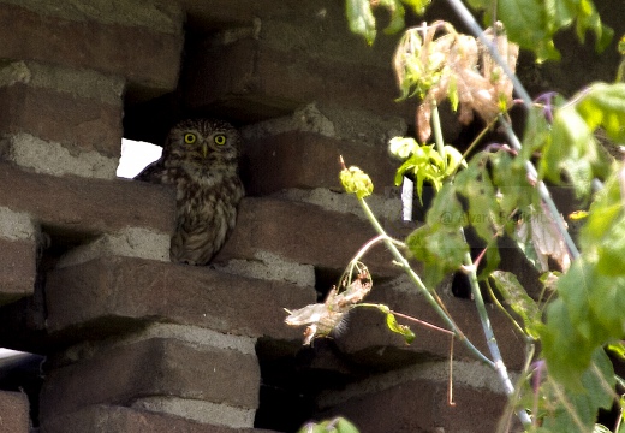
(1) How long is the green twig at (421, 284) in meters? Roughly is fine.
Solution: Looks like 0.2 meters.
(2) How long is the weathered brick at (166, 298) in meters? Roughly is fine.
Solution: Looks like 0.3 meters.
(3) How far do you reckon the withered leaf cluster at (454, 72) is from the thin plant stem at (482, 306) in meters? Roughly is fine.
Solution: Just about 0.2 meters.
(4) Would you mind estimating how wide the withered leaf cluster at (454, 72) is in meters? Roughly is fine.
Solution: That'd be about 0.1 meters.
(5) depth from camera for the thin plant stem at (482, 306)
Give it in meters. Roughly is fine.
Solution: That's 1.8 meters.
